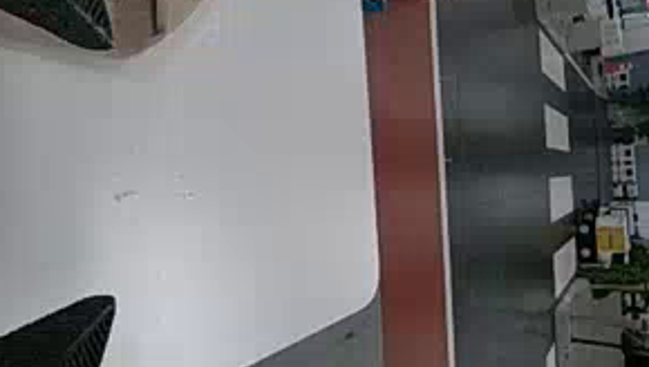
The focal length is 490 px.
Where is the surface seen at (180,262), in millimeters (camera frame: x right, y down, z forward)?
(-97, 53, 324)

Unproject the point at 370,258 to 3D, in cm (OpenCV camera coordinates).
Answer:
(5.0, 8.2, 53.7)

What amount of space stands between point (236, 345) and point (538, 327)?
17.263ft

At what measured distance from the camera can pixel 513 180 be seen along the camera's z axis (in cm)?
448.9

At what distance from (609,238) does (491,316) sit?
4851 mm

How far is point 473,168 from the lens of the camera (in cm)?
354.2

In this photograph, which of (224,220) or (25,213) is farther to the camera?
(224,220)

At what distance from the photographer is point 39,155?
0.25 meters

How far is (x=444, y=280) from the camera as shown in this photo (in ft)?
9.65

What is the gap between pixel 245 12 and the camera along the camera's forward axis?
38.7 cm

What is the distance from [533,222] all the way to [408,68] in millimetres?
3131

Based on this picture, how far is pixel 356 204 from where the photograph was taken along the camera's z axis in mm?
519

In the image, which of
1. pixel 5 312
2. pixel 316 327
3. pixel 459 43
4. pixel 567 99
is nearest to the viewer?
pixel 5 312

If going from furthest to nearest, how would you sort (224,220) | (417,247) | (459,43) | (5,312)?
(459,43) → (417,247) → (224,220) → (5,312)

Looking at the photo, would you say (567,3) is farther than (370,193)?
Yes

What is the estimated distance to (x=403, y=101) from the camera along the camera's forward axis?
8.477 ft

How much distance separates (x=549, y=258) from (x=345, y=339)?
173.20 inches

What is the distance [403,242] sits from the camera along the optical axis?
249.1 cm

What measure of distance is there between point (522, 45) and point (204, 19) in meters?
5.50

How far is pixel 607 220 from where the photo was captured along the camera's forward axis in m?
7.57

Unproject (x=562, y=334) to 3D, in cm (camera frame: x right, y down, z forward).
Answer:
(281.6, 178.6, 587.2)

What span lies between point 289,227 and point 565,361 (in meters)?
6.42

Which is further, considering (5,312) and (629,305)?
(629,305)
